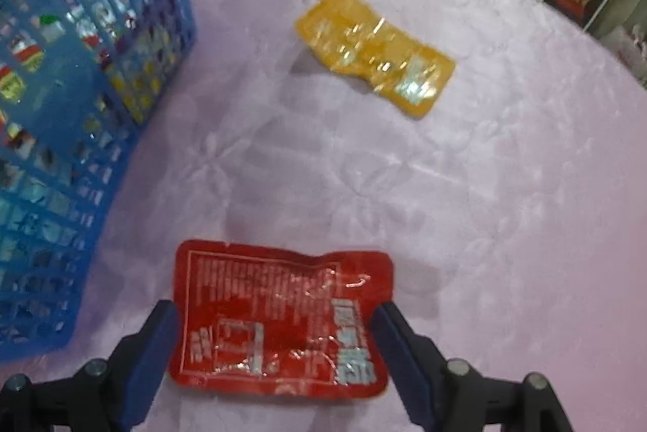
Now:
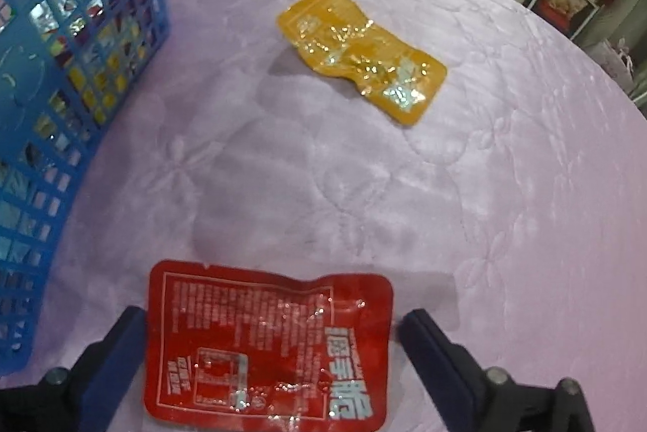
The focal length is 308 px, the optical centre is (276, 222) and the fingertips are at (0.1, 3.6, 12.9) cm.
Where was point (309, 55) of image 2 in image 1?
[325, 55]
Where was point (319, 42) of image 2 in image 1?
[334, 44]
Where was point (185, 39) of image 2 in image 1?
[211, 44]
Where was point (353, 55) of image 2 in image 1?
[366, 54]
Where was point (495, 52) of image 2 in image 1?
[502, 45]
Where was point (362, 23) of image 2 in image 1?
[373, 24]
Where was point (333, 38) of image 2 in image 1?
[347, 40]
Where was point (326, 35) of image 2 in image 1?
[340, 37]
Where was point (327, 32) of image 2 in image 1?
[341, 34]
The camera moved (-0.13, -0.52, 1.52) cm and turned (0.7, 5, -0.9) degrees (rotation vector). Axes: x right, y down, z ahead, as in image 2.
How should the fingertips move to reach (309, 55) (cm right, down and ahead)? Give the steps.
Match in image 1: (325, 55)
Lens distortion: too large to triangulate
Depth ≈ 13.5 cm
Right of the camera ≈ 1.6 cm
Down from the camera ≈ -8.3 cm
From the fingertips = (right, down, depth) - fingertips = (1.6, -8.3, 13.5) - (0.1, 3.6, 12.9) = (1.5, -11.9, 0.6) cm
Between the fingers? no
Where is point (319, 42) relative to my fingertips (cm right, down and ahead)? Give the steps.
Match in image 1: (334, 44)
Lens distortion: too large to triangulate
Depth ≈ 13.5 cm
Right of the camera ≈ 2.1 cm
Down from the camera ≈ -9.0 cm
From the fingertips = (right, down, depth) - fingertips = (2.1, -9.0, 13.5) - (0.1, 3.6, 12.9) = (2.0, -12.6, 0.6) cm
Between the fingers? no
